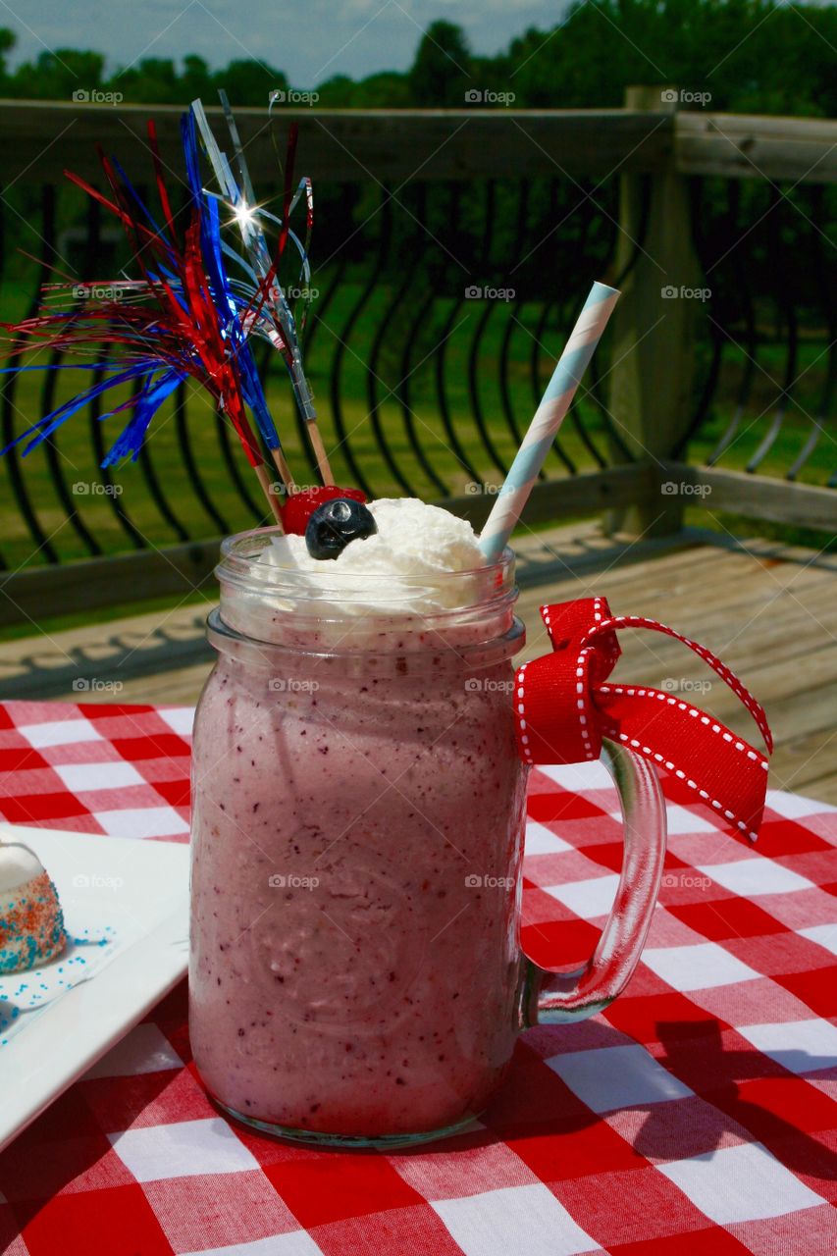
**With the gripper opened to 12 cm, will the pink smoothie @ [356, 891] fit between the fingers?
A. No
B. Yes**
B. Yes

